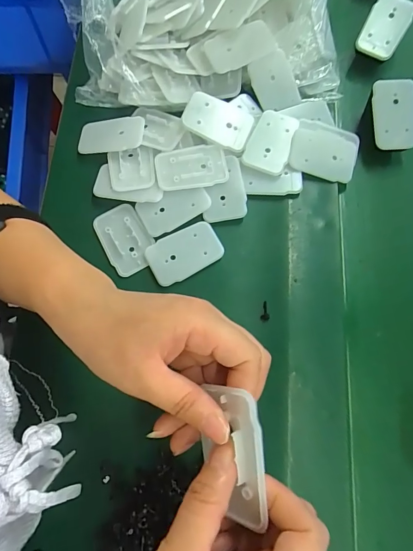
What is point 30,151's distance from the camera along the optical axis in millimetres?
633

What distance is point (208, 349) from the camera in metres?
0.18

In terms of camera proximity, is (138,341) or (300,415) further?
(300,415)

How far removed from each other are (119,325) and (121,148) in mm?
234

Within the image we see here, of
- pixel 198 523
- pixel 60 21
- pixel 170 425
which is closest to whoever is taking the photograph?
pixel 198 523

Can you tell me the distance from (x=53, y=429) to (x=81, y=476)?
0.13 metres

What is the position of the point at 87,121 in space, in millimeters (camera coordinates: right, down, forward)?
(-125, -161, 370)

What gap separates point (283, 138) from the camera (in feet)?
1.14

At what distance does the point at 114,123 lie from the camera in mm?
365

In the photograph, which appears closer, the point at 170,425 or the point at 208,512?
the point at 208,512

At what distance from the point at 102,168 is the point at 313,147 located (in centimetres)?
21.1

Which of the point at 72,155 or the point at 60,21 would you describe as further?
the point at 60,21

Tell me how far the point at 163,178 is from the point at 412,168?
0.26 meters

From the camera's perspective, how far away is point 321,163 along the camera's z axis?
1.141 feet

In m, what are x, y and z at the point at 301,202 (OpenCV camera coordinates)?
(0.093, -0.072, 0.347)

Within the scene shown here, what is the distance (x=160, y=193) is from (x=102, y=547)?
11.72 inches

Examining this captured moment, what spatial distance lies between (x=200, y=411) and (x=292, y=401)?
0.499 ft

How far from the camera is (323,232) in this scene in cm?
33.7

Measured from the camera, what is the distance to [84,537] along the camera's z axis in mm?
275

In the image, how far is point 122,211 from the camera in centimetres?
34.8

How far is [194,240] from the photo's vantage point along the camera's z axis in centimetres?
33.5

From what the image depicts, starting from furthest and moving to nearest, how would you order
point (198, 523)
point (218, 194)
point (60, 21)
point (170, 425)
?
point (60, 21) > point (218, 194) > point (170, 425) > point (198, 523)

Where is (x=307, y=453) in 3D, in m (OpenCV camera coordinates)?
(0.083, 0.146, 0.290)
